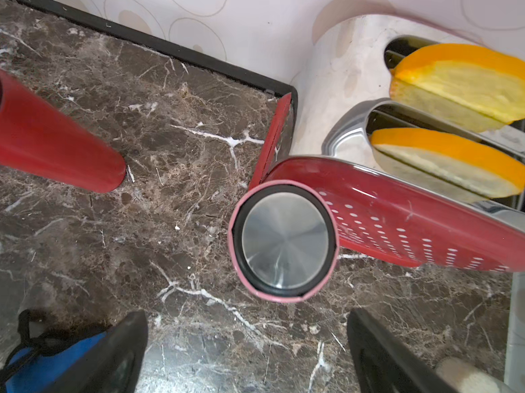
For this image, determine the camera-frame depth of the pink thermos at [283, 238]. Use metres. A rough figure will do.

0.13 metres

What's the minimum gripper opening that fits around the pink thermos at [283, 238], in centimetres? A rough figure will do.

6 centimetres

